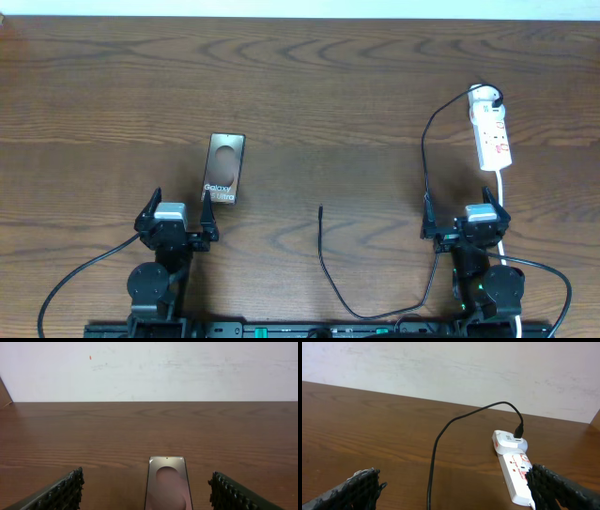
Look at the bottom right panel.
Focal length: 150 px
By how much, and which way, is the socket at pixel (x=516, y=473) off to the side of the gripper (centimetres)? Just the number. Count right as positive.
13.0
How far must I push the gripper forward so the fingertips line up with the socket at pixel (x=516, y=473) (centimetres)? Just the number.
15.9
